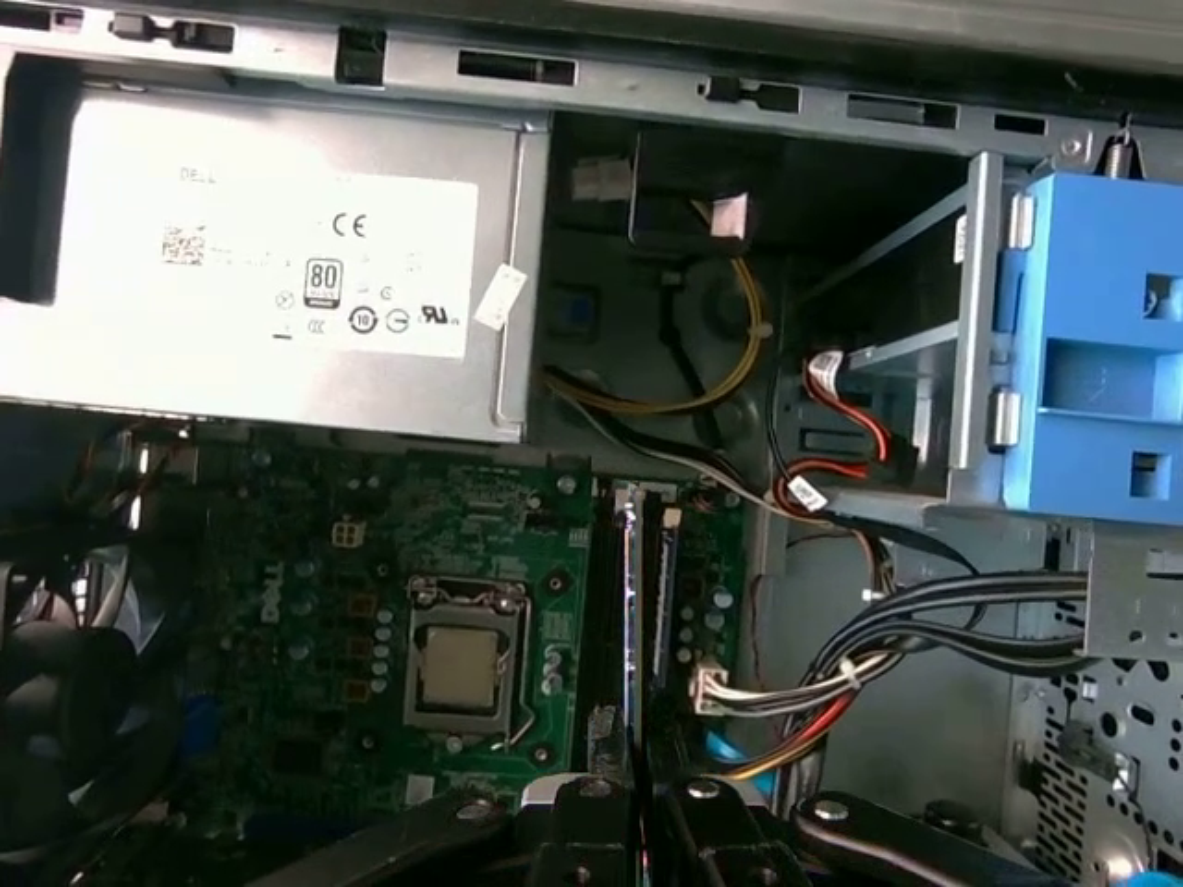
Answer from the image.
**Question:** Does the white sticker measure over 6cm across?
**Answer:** nope

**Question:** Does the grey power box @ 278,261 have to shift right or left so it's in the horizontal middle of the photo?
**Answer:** right

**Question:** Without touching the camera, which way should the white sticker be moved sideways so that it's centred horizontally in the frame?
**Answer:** right

